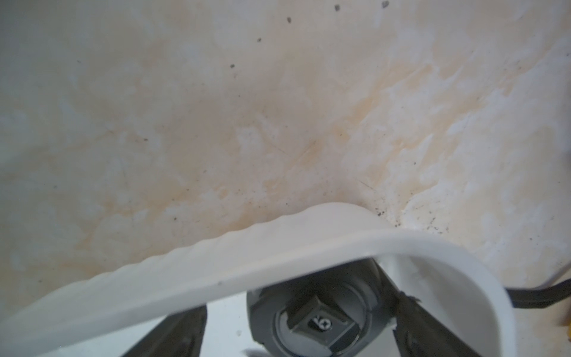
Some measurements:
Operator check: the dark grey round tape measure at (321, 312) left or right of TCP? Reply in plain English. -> Aligning the TCP with the dark grey round tape measure at (321, 312) requires a shift to the right.
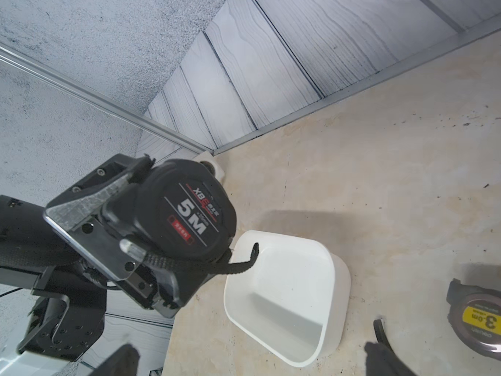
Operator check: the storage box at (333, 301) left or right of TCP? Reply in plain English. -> Aligning the TCP with the storage box at (333, 301) requires a shift to the right.
